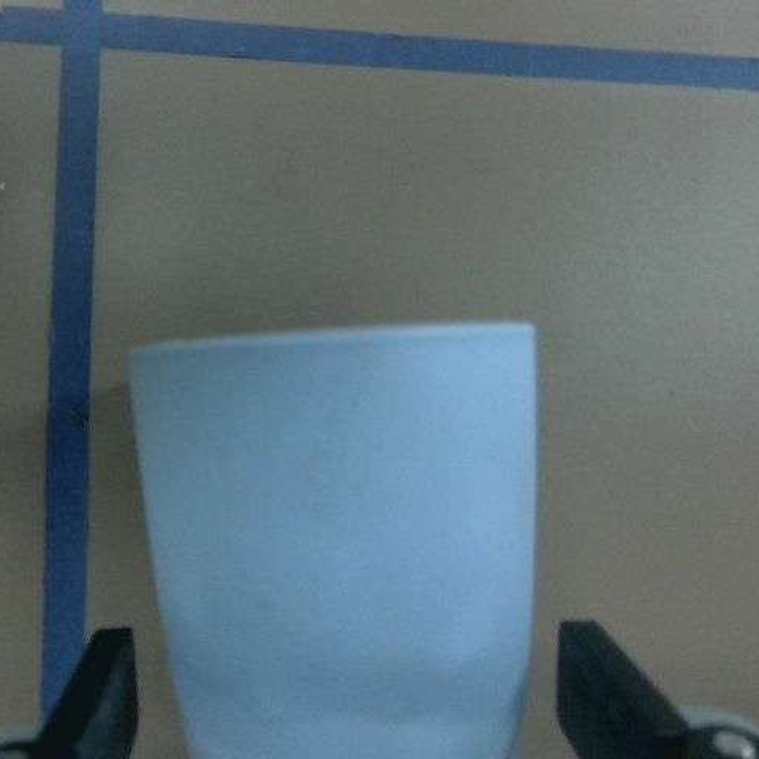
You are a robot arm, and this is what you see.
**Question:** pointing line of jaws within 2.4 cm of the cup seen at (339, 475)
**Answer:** no

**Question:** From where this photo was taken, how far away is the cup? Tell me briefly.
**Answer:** Roughly 15.8 cm from the viewpoint.

